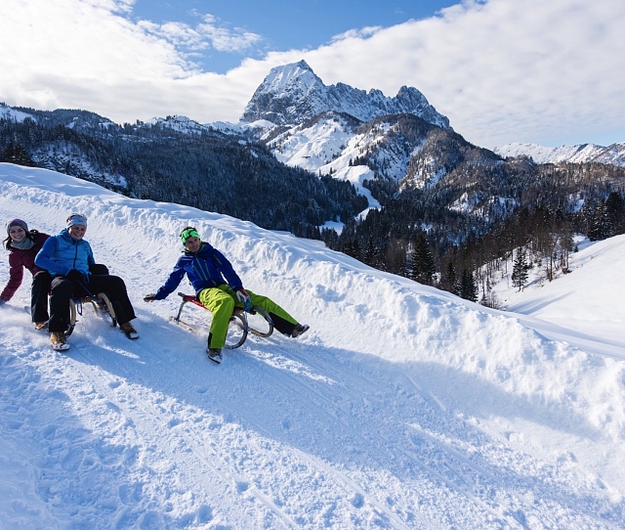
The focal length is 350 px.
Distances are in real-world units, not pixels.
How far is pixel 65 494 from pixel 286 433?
6.22 ft

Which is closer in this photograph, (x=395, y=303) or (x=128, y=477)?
(x=128, y=477)

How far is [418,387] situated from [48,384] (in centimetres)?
445

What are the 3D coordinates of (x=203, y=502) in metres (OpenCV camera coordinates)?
(-0.87, 1.88, 2.80)

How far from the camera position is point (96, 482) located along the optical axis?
9.23 feet

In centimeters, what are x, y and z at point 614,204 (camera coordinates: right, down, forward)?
(6321, -1256, 7375)

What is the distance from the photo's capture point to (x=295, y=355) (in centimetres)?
525

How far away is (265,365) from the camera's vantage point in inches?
192

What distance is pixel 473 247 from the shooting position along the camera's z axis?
74062mm

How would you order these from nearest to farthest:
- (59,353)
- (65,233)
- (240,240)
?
(59,353) → (65,233) → (240,240)

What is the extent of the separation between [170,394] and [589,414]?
4842 mm

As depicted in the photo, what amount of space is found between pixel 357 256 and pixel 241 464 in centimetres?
5367

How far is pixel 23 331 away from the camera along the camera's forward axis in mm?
4777

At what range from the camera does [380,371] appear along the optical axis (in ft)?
16.8

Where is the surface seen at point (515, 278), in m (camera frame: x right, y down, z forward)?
(34.32, 2.23, 59.72)

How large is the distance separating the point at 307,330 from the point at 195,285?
1.96m

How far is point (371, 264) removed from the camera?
56250 mm

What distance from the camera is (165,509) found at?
269 cm

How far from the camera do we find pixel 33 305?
4898mm

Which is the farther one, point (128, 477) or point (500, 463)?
point (500, 463)

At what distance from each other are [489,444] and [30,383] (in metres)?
5.09

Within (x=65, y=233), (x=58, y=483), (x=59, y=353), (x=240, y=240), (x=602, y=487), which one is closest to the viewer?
(x=58, y=483)

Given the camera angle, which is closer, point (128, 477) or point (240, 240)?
point (128, 477)
